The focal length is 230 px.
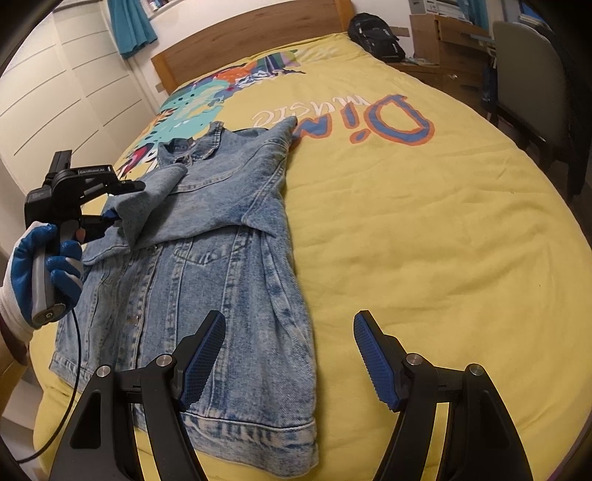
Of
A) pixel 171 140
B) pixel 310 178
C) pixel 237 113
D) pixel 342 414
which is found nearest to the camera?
pixel 342 414

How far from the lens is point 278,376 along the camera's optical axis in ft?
0.438

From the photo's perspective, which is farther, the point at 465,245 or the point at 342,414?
the point at 465,245

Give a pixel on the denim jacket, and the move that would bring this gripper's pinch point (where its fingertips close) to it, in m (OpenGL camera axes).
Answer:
(207,281), offset (-0.088, 0.008, -0.092)

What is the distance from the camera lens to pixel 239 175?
297 mm

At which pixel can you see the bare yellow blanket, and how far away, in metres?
(425, 241), 0.189 metres

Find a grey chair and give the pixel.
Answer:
[525, 74]

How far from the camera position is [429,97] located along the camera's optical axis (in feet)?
1.269

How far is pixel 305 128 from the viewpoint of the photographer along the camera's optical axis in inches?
14.52

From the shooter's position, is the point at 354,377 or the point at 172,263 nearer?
the point at 354,377

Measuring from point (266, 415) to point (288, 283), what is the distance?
104mm

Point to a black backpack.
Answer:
[377, 35]

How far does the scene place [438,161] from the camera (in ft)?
0.795

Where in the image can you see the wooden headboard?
[251, 40]

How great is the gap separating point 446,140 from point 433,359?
315 millimetres

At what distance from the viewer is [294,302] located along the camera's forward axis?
17.4 centimetres

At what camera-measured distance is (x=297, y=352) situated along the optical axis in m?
0.147

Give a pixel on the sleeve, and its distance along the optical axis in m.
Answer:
(155, 199), 0.298 m

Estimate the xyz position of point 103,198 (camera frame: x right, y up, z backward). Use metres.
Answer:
(-0.622, 0.179, -0.544)

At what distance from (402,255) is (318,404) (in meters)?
0.144

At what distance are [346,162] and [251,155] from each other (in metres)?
0.132

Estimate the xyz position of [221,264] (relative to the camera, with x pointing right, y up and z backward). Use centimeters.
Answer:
(-7.3, -1.1, -22.8)

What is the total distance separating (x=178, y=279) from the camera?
0.232m
